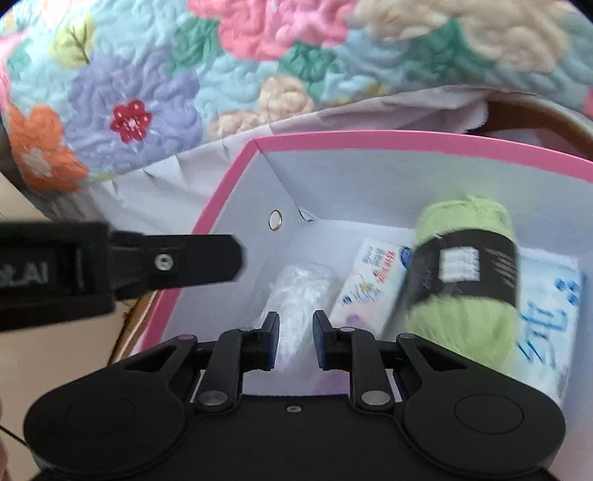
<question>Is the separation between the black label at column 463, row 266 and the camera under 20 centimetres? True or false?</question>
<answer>True.</answer>
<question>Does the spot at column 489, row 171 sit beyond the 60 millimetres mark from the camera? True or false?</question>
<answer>True.</answer>
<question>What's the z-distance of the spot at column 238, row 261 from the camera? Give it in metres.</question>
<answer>Around 0.090 metres.</answer>
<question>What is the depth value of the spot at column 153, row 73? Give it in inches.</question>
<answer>Around 7.3 inches.</answer>
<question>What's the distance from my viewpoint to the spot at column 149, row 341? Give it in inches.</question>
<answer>Around 5.9 inches.</answer>
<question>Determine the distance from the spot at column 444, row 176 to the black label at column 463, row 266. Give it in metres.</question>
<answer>Around 0.064 metres.</answer>
